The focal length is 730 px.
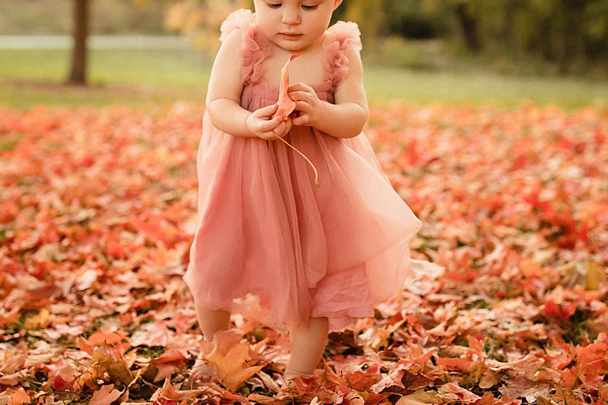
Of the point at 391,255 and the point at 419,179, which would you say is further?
the point at 419,179

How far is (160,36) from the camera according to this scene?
3472 centimetres

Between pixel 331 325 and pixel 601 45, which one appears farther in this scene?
pixel 601 45

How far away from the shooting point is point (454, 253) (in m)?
3.72

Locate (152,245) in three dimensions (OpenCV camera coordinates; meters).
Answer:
(-0.80, 0.22, 3.87)

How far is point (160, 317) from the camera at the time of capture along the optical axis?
3.02m

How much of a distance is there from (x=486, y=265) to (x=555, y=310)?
0.60m

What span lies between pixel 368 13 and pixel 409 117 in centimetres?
1883

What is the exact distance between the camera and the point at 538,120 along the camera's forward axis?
325 inches

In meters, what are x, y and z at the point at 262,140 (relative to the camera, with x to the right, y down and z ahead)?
(-0.14, -0.20, 2.35)

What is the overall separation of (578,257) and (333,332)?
1483 millimetres

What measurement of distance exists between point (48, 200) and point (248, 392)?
8.40 feet

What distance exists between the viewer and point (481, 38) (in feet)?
90.2

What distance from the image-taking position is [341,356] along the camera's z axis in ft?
9.16

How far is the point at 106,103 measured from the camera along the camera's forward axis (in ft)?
33.4

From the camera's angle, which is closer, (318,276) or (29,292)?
(318,276)

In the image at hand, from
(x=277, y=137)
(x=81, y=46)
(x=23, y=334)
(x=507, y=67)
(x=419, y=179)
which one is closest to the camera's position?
(x=277, y=137)

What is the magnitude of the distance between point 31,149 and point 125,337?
3.64m

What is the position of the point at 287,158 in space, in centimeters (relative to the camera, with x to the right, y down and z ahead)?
(-5, -15, 238)

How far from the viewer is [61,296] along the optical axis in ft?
10.6

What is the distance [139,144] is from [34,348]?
3853 mm

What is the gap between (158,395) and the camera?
7.75 feet

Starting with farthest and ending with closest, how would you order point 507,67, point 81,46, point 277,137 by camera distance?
point 507,67, point 81,46, point 277,137
